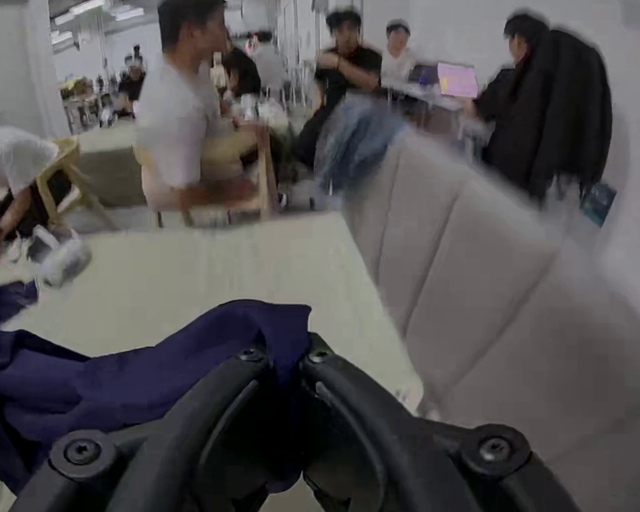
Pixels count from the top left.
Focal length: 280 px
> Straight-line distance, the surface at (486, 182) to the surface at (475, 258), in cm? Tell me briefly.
8.1 centimetres or so.
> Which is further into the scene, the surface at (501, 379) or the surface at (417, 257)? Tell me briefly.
Looks like the surface at (417, 257).
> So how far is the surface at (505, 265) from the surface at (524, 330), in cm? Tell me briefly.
Best guess: 6.6 centimetres.
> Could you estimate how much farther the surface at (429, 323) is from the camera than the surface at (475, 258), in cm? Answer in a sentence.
It's 10.9 centimetres deeper.
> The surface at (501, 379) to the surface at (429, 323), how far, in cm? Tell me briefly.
Roughly 14.4 centimetres in a straight line.
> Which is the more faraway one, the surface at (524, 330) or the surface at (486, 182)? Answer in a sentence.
The surface at (486, 182) lies farther out.
